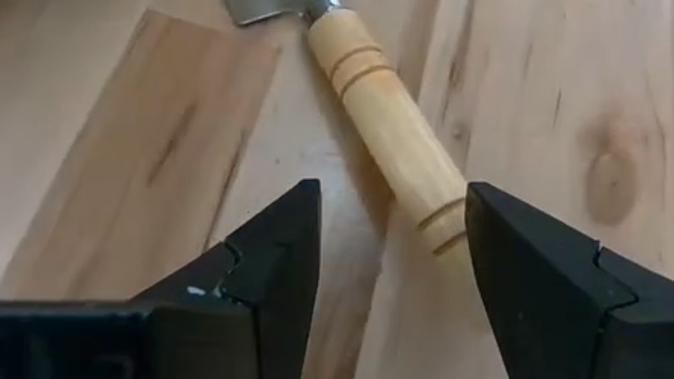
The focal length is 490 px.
The three-part move needed to put the fingertips on the trowel located at 340,46 is 13 mm to the left, 28 mm up and 48 mm forward.
